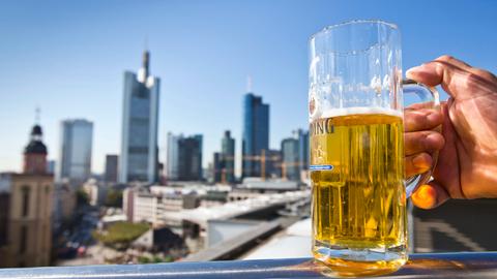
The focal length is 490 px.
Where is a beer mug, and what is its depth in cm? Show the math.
Position in the image: (360, 147)
Endpoints: (358, 21), (360, 273)
Apparent size = √((360 - 358)² + (273 - 21)²) = 252 px
Physical size ≈ 15.3 cm
Distance from the camera = focal length × physical size / apparent size = 490 × 15.3 / 252 = 29.8 cm
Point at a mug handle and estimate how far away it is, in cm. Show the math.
Position in the image: (426, 103)
Endpoints: (409, 196), (422, 84)
Apparent size = √((422 - 409)² + (196 - 84)²) = 113 px
Physical size ≈ 8.0 cm
Distance from the camera = focal length × physical size / apparent size = 490 × 8.0 / 113 = 34.7 cm
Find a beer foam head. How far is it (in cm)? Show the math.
Position in the image: (354, 112)
Endpoints: (310, 116), (401, 112)
Apparent size = √((401 - 310)² + (116 - 112)²) = 91 px
Physical size ≈ 5.7 cm
Distance from the camera = focal length × physical size / apparent size = 490 × 5.7 / 91 = 30.7 cm
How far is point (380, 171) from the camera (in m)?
0.290
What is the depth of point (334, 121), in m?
0.301
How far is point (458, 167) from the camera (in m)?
0.389
